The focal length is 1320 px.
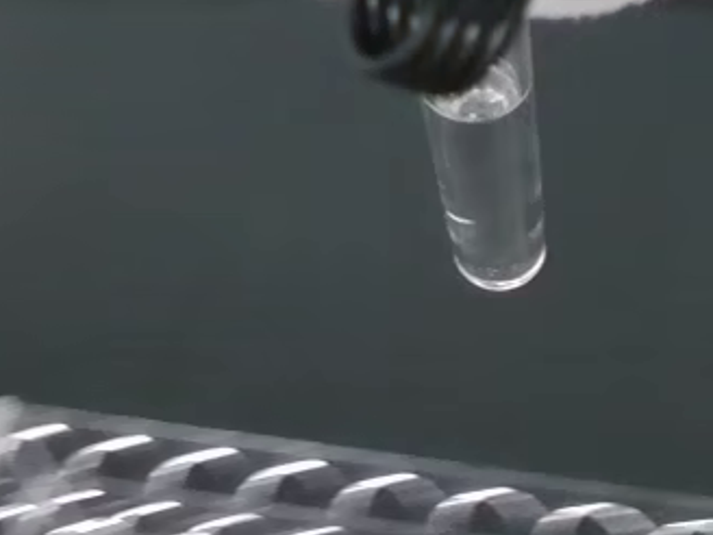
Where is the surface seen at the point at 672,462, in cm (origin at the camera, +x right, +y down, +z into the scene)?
(9.2, 5.7, 40.2)

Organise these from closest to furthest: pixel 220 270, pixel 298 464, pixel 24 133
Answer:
pixel 298 464
pixel 220 270
pixel 24 133

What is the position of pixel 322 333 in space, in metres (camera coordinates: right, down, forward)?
(-0.011, 0.022, 0.448)

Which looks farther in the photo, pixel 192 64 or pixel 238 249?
pixel 192 64

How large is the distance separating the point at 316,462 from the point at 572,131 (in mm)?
170

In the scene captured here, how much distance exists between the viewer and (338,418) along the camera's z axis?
0.424 meters

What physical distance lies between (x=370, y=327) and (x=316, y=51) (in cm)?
14.9

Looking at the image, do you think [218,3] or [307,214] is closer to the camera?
[307,214]

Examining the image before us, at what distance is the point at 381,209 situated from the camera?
483 millimetres

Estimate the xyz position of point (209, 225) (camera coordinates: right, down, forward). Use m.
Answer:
(-0.054, -0.016, 0.488)

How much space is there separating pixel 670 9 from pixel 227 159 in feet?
0.611

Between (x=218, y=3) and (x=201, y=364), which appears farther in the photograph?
(x=218, y=3)

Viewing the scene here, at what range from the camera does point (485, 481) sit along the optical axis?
0.400 meters

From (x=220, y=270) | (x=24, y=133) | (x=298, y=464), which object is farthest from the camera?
(x=24, y=133)

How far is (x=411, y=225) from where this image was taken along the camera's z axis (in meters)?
0.476

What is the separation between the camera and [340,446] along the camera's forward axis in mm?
409

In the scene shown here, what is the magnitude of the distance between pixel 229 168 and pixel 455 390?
13.7 centimetres

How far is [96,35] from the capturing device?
1.871 feet

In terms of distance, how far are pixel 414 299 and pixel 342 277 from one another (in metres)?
0.027

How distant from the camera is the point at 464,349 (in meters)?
0.437

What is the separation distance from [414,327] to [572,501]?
82 mm

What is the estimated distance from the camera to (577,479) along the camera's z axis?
400 mm

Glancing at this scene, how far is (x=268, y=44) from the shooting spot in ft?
1.814
